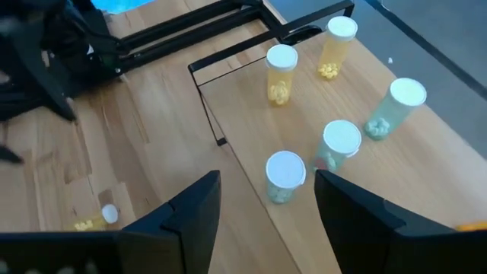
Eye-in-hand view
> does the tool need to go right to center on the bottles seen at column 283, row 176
yes
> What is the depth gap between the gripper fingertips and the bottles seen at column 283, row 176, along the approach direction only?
about 0.046 m
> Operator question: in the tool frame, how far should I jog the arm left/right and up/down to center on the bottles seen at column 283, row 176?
right by 0.012 m, then down by 0.025 m
